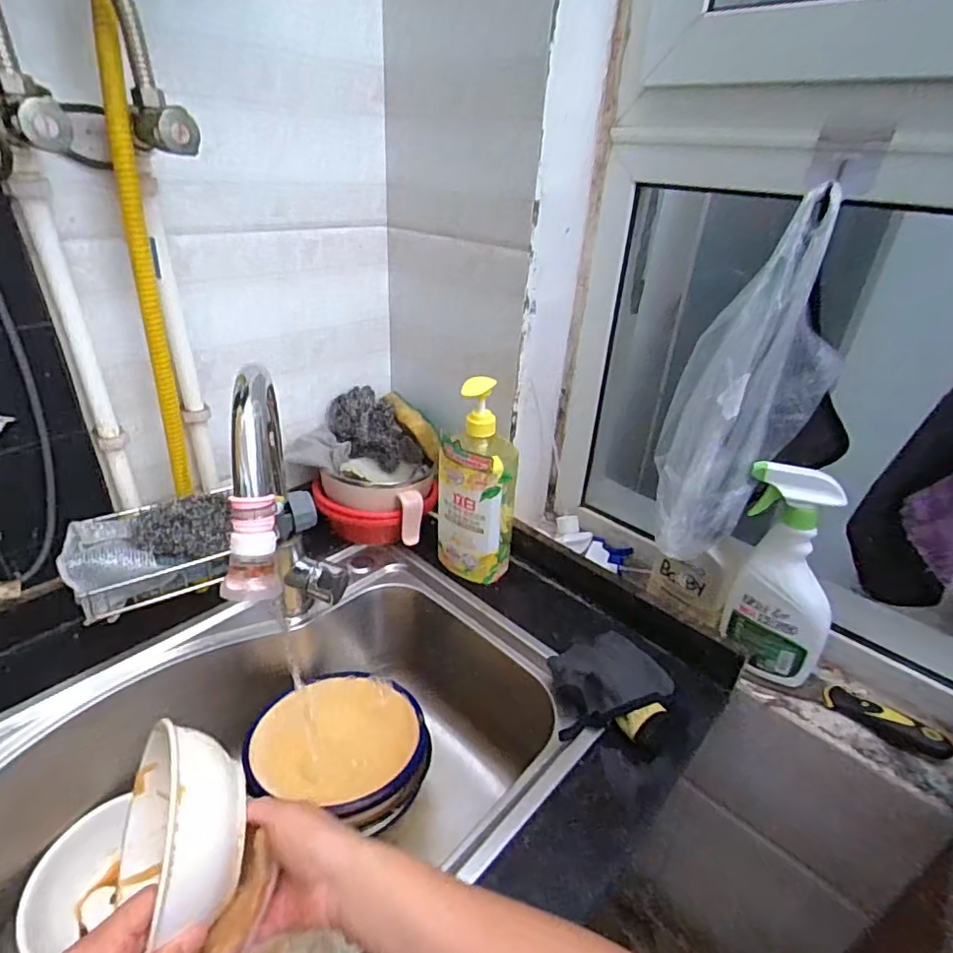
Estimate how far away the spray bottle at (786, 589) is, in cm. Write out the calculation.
Edges: (812, 469), (766, 680)
Actual size ≈ 22.9 cm
Size in pixels = sqrt((812 - 766)^2 + (680 - 469)^2) = 216 px
Focal length ≈ 550 px
Distance from the camera = focal length * actual size / size in pixels = 550 * 22.9 / 216 = 58.3 cm
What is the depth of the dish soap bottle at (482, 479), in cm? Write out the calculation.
Edges: (487, 376), (467, 581)
Actual size ≈ 25.8 cm
Size in pixels = sqrt((487 - 467)^2 + (581 - 376)^2) = 206 px
Distance from the camera = focal length * actual size / size in pixels = 550 * 25.8 / 206 = 68.9 cm
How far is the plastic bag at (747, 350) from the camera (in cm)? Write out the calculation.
Edges: (836, 184), (675, 559)
Actual size ≈ 40.2 cm
Size in pixels = sqrt((836 - 675)^2 + (559 - 184)^2) = 408 px
Distance from the camera = focal length * actual size / size in pixels = 550 * 40.2 / 408 = 54.2 cm
